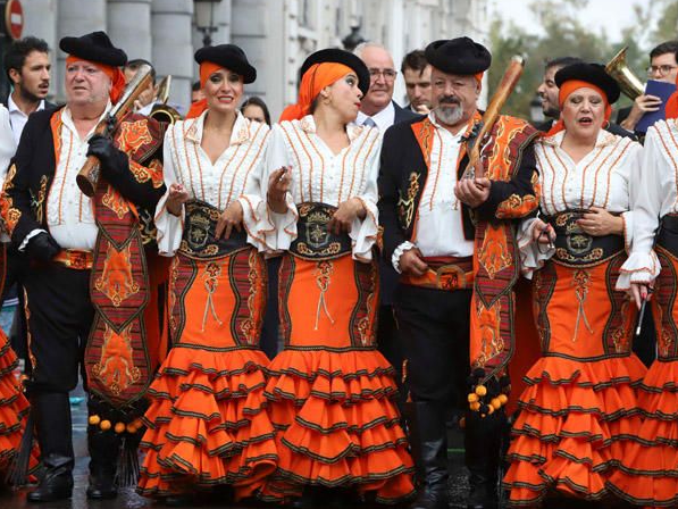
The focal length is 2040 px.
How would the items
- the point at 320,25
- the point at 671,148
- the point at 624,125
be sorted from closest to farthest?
the point at 671,148
the point at 624,125
the point at 320,25

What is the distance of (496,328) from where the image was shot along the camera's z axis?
9789 millimetres

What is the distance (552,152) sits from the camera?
10.1 metres

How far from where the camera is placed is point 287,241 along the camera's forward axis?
10.1 metres

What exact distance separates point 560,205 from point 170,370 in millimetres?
2084

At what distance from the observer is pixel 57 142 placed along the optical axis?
33.9ft

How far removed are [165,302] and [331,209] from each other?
129cm

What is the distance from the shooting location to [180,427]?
991 cm

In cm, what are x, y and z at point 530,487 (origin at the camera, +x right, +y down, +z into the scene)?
(91, 111, 972)

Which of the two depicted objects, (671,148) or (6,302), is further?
(6,302)

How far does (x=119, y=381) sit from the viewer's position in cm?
1019

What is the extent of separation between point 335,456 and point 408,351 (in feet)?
2.10

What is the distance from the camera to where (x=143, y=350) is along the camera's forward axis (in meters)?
10.3

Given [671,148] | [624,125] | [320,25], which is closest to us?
[671,148]

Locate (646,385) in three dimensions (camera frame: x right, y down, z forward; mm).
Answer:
(1479, 631, 9819)

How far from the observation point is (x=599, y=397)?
9791 mm

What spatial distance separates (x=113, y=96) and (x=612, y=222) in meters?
2.68

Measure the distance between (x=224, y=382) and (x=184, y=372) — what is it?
0.20m

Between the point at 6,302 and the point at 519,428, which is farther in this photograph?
the point at 6,302

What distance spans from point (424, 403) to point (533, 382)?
0.55 metres

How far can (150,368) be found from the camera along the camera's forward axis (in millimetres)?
10306

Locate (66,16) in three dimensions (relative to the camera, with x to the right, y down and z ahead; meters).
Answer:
(-4.02, -3.51, 29.96)

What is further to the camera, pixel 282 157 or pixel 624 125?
pixel 624 125
